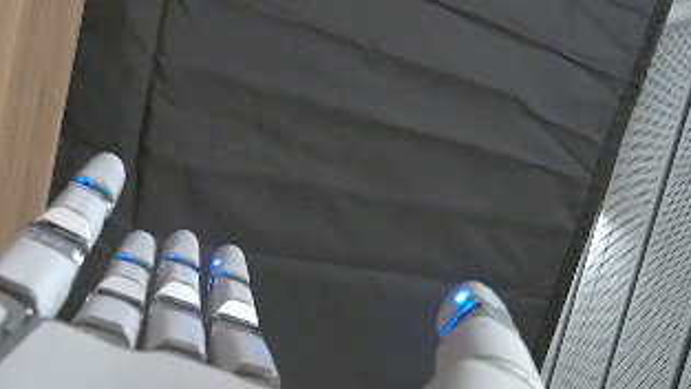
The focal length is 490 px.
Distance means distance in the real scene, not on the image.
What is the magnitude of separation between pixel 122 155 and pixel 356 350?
0.45 metres

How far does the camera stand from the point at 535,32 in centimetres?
83.1

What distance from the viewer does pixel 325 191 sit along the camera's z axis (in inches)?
27.94

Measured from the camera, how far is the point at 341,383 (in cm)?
76.6

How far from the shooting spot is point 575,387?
1720 mm

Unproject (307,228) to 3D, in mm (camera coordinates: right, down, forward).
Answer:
(-59, 47, 704)

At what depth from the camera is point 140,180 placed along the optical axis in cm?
58.5

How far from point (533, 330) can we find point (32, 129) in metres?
0.85

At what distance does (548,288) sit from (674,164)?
3.175ft

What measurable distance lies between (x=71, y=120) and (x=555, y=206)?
0.77m

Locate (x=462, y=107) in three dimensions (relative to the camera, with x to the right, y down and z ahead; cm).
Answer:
(17.0, -12.0, 79.5)

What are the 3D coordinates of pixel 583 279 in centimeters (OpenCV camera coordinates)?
(79.2, 27.6, 180.3)

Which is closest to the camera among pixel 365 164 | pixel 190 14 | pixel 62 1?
pixel 62 1

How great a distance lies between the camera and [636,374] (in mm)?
1560

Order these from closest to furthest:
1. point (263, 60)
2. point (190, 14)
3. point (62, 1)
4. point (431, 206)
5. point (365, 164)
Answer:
1. point (62, 1)
2. point (190, 14)
3. point (263, 60)
4. point (365, 164)
5. point (431, 206)

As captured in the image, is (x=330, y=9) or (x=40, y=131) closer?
(x=40, y=131)

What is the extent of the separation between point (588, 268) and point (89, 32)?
5.658 feet

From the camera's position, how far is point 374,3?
27.92 inches

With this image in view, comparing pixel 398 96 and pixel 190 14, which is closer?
pixel 190 14

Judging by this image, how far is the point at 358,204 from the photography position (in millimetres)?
738

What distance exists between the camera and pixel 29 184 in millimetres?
392

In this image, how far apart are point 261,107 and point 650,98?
1.54m

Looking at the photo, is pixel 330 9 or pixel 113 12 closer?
pixel 113 12
